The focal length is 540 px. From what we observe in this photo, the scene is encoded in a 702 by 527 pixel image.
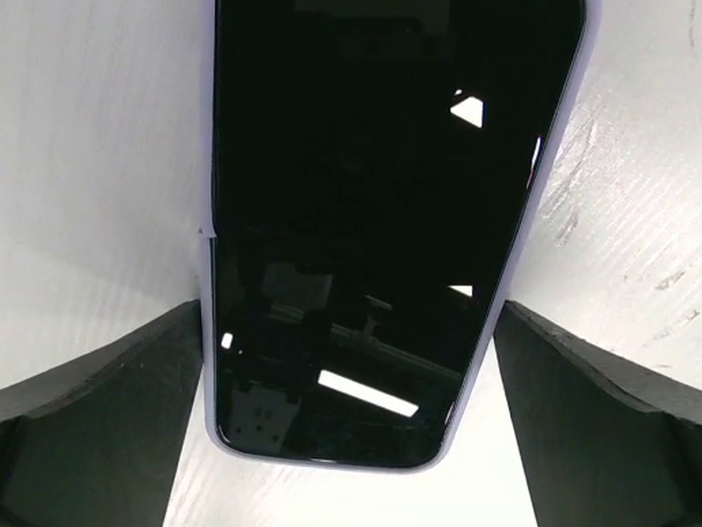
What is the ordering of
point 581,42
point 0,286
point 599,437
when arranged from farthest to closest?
point 0,286 > point 581,42 > point 599,437

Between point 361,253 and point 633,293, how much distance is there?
80mm

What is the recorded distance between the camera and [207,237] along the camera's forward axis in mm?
129

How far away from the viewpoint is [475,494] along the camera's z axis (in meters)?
0.203

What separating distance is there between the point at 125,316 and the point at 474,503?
145 millimetres

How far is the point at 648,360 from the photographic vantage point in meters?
0.163

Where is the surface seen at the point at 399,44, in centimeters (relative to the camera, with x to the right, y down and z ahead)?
(1.0, -4.4, 10.5)

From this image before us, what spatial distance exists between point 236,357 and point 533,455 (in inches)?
3.14

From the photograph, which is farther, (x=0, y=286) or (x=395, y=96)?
(x=0, y=286)

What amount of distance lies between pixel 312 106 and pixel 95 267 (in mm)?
79

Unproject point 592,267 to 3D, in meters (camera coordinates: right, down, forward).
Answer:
(0.066, 0.001, 0.144)

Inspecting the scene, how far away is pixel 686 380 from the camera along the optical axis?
6.59 inches

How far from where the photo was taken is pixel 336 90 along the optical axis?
11.0 centimetres

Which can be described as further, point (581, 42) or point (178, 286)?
point (178, 286)

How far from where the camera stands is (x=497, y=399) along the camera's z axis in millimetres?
174

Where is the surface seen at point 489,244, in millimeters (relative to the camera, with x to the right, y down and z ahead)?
(34, -5, 131)

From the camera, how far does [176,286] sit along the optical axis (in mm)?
150

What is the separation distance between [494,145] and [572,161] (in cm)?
2.3

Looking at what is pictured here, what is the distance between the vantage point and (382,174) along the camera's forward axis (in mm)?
120

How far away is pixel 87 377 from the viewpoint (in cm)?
9.1

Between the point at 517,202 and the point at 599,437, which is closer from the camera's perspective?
the point at 599,437

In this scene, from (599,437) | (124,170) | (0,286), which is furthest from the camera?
(0,286)

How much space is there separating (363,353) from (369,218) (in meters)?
0.041
